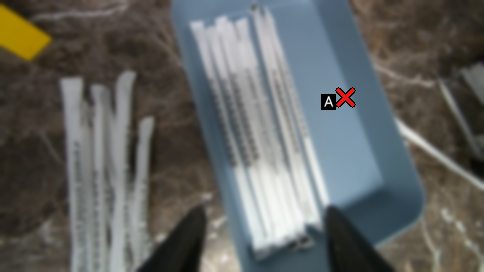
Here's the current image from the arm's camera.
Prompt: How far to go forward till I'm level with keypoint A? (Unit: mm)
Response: Measured along the approach axis, the fingertips are short of keypoint A by 150 mm.

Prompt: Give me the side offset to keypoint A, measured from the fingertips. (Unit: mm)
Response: The left-right offset of keypoint A with respect to the end effector is 105 mm right.

